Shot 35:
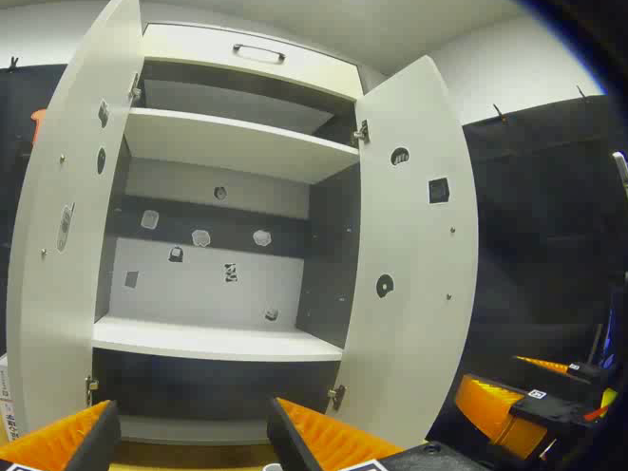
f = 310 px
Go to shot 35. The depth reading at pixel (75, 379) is 0.248 m.
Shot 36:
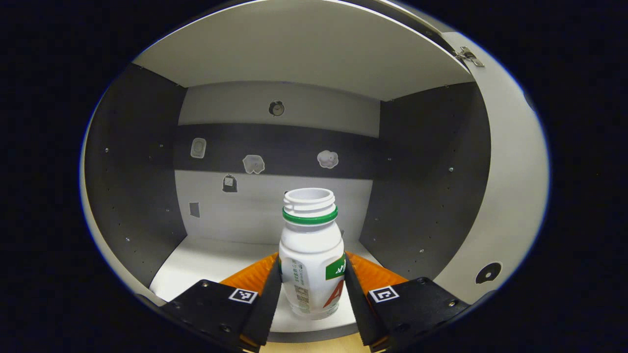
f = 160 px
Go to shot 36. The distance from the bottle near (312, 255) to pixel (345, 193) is 0.289 m.
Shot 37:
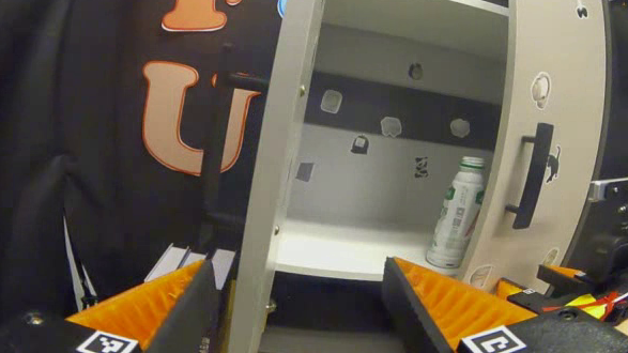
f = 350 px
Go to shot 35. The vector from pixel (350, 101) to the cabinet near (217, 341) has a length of 0.660 m.
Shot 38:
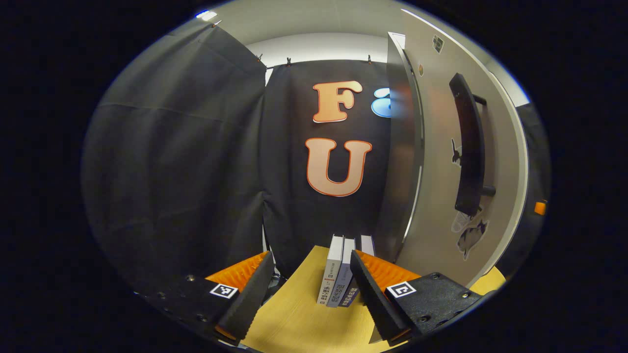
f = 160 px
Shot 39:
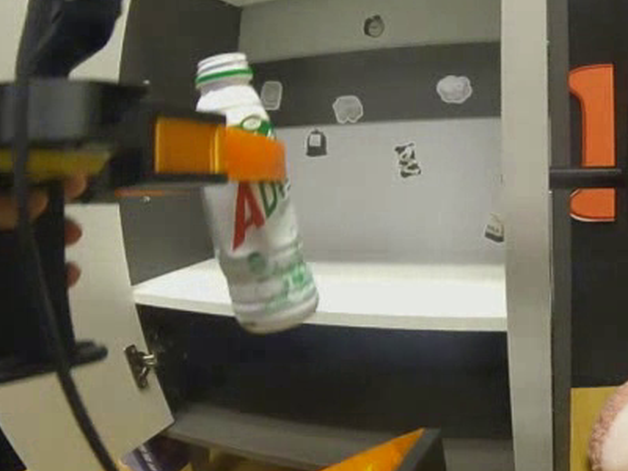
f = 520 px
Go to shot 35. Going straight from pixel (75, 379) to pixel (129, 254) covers 0.434 m.
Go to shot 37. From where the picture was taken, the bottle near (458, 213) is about 0.481 m away.
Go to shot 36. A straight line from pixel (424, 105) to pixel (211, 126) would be 0.426 m long.
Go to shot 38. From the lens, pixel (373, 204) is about 0.710 m away.
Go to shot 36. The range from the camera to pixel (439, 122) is 0.170 m.
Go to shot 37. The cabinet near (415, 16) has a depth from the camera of 0.503 m.
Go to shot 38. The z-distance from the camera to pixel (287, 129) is 0.833 m.
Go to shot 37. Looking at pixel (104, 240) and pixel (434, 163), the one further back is pixel (104, 240).
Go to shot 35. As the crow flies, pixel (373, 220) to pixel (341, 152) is 0.176 m.
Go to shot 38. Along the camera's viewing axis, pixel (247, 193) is 0.732 m out.
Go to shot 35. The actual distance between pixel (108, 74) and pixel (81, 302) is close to 0.343 m.
